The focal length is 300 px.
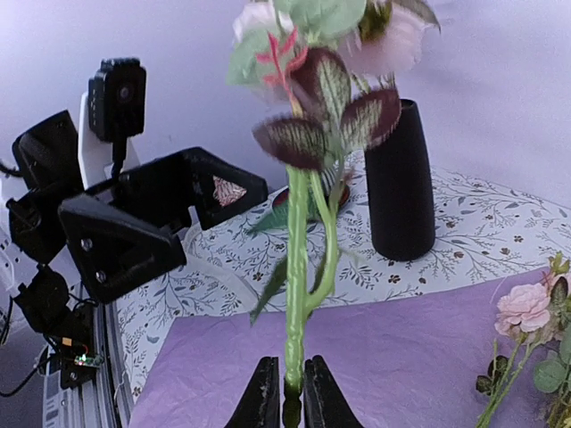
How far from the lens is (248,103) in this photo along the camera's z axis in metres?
0.677

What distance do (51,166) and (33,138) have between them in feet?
0.094

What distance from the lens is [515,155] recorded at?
1.443 feet

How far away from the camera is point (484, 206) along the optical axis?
1.498 ft

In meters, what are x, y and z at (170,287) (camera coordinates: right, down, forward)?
(-0.203, 0.132, 0.496)

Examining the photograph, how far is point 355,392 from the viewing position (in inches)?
10.47

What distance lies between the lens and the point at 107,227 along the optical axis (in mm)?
136

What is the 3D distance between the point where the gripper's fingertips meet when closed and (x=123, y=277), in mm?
108

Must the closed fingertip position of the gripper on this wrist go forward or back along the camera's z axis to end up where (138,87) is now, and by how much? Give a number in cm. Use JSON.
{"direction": "forward", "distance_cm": 8.0}

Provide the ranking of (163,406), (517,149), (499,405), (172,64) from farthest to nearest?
(172,64)
(517,149)
(163,406)
(499,405)

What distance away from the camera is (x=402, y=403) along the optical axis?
0.241m

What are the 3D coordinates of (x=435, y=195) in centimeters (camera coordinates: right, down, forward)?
(28.1, -3.1, 52.5)

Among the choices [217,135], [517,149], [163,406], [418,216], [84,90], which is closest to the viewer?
[163,406]

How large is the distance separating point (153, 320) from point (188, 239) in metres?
0.208

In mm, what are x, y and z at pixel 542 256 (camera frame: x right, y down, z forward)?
(366, 63, 323)

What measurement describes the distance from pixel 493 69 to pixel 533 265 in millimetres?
328

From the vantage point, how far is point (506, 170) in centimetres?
47.0

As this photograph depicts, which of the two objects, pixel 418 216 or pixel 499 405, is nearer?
pixel 499 405

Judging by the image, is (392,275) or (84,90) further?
(84,90)

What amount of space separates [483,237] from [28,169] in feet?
1.881

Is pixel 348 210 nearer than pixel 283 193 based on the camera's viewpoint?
Yes

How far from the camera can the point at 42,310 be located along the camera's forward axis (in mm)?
325

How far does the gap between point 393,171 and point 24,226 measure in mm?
402

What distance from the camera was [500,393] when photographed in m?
0.197

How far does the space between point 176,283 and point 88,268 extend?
37.4 cm

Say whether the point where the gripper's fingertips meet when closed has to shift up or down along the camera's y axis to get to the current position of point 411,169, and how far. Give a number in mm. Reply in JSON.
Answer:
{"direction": "up", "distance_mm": 103}

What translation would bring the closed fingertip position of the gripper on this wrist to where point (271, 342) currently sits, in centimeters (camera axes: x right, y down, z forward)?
(-2.0, 10.8, 25.6)
